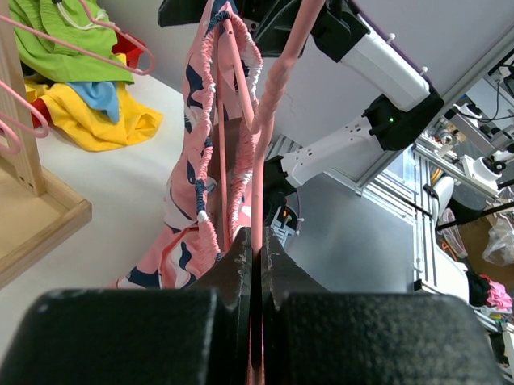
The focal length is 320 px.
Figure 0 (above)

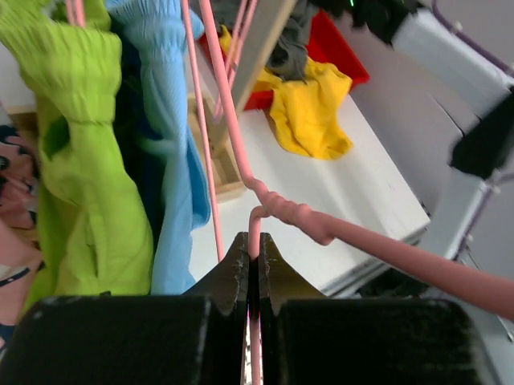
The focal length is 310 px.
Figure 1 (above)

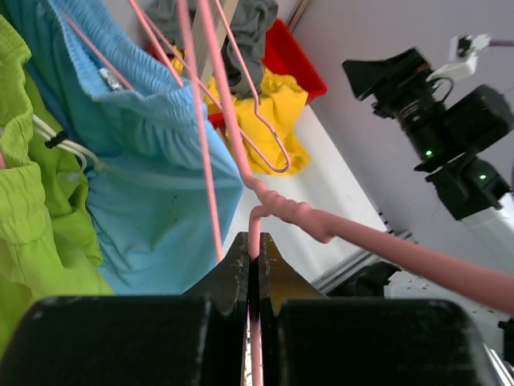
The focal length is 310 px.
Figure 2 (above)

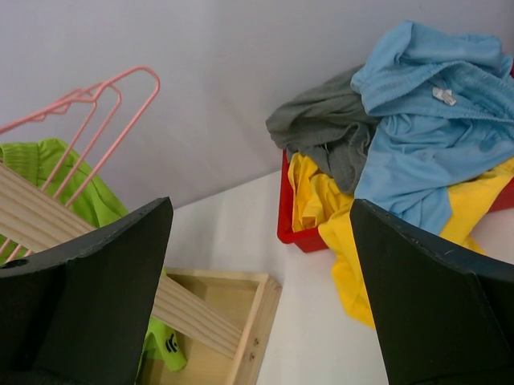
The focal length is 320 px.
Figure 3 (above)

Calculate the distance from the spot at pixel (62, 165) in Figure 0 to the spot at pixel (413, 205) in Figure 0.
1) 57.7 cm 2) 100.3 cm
2

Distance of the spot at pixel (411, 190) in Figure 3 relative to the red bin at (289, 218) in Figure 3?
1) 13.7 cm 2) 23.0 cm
2

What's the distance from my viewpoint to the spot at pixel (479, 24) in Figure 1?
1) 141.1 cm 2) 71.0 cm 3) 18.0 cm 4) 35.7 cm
2

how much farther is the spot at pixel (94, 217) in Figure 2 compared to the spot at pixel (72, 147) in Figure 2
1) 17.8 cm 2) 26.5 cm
1

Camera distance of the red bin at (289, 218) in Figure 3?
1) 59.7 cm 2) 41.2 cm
1

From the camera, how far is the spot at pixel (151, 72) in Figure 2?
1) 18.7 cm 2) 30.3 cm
2

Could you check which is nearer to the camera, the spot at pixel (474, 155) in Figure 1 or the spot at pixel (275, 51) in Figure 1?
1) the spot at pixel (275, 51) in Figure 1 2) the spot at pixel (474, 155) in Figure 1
2

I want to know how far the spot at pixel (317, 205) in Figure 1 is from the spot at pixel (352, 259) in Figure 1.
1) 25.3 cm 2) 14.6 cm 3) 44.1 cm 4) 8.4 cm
2

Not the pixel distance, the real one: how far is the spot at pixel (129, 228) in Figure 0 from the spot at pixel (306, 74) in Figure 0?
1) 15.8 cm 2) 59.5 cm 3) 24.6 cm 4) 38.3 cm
2

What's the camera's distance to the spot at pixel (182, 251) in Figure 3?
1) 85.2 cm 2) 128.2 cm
1

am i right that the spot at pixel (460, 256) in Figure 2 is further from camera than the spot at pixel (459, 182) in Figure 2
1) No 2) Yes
2

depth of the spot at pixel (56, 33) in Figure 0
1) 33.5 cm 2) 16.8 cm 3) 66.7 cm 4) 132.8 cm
3

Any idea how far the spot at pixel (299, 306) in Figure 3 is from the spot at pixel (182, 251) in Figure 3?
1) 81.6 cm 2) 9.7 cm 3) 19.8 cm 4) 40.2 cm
4

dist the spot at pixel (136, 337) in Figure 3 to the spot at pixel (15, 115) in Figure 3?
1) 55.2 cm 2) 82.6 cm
2

